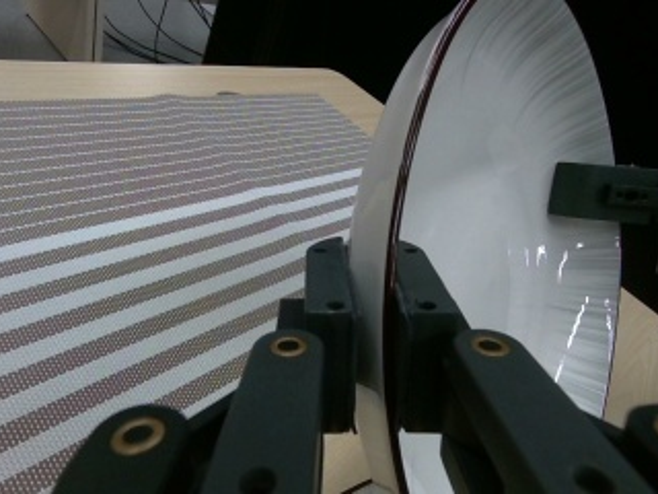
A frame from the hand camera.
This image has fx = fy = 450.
Now determine: the plate at (498, 173) or the surface at (190, 134), which is farther from the camera?
[A] the plate at (498, 173)
[B] the surface at (190, 134)
Answer: B
Quick one: depth of the surface at (31, 29)?
[A] 103.4 cm
[B] 36.4 cm
[C] 174.1 cm
[D] 61.4 cm
Answer: C
Distance, the surface at (190, 134) to the plate at (498, 173)?
[A] 19.1 cm
[B] 48.7 cm
[C] 11.9 cm
[D] 30.5 cm
Answer: D
Find the depth of the surface at (212, 270).
[A] 61.7 cm
[B] 14.1 cm
[C] 29.6 cm
[D] 6.8 cm
Answer: C
